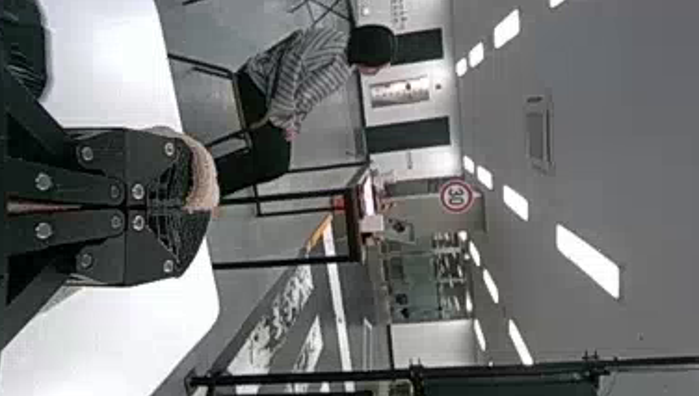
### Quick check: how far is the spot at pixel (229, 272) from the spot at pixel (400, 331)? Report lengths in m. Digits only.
7.549

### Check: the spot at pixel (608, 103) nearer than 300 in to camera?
Yes

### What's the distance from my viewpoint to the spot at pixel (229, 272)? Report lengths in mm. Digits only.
2604

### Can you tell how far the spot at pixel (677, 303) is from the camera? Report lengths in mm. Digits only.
2580

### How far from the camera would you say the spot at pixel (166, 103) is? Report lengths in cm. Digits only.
67.7

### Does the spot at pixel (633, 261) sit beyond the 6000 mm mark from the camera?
No

